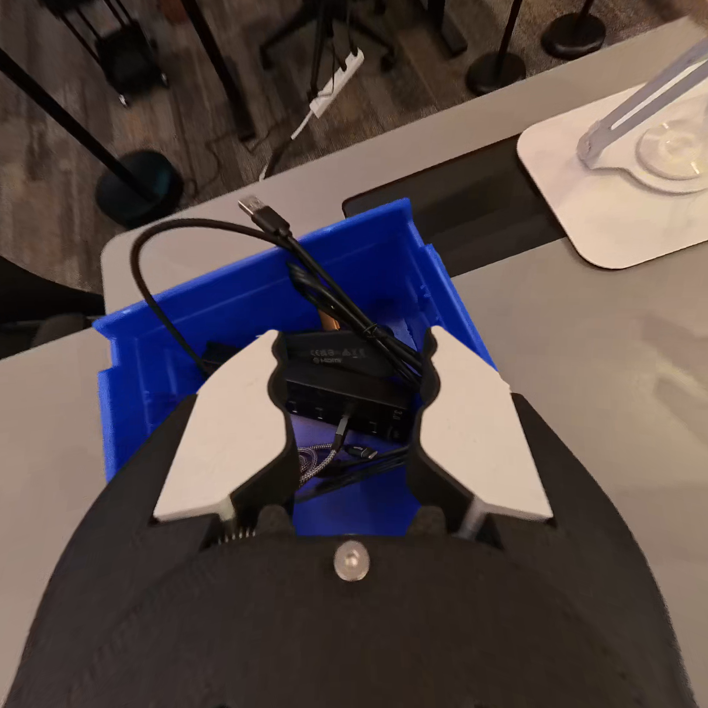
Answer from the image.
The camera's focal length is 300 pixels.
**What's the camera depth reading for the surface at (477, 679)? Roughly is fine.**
4 cm

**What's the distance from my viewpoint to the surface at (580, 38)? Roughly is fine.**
124 cm

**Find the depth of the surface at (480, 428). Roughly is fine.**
8 cm

